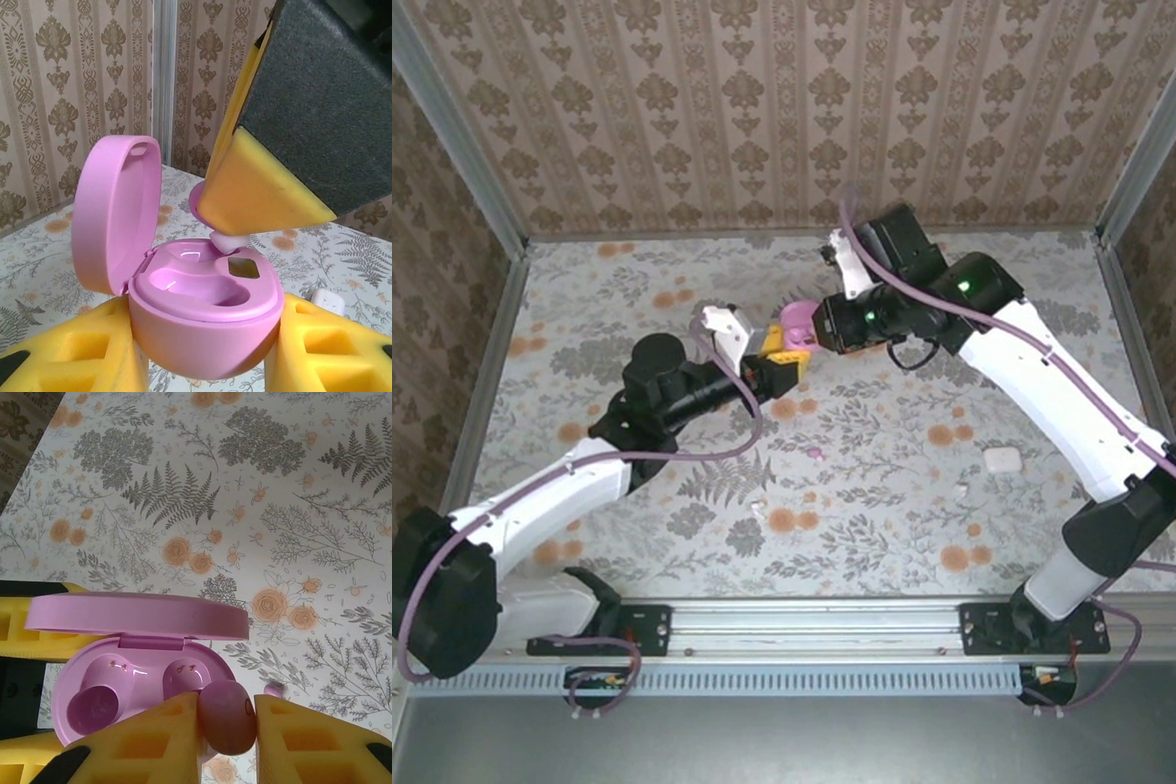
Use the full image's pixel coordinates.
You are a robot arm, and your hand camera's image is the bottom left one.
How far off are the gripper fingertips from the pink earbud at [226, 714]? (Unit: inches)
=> 0.5 inches
